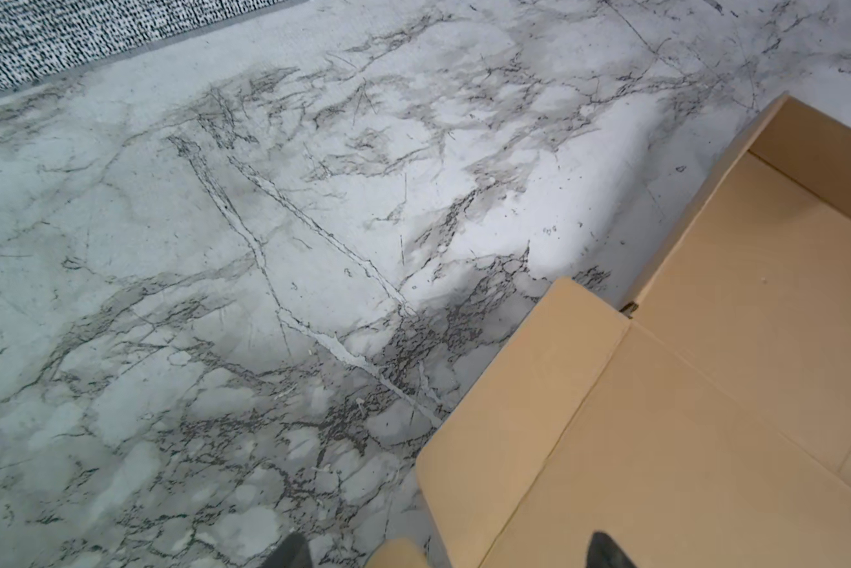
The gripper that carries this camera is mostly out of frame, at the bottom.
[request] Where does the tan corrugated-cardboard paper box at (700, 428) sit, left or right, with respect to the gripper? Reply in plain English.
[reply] Relative to the end effector, the tan corrugated-cardboard paper box falls on the right.
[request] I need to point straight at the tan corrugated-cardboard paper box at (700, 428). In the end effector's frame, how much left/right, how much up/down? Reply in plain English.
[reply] In the gripper's own frame, pointing the fingers straight at the tan corrugated-cardboard paper box at (700, 428) calls for a shift of 13.9 cm to the right and 7.1 cm down.
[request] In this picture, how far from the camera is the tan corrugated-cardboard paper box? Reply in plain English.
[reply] In camera coordinates, the tan corrugated-cardboard paper box has a depth of 23.2 cm.
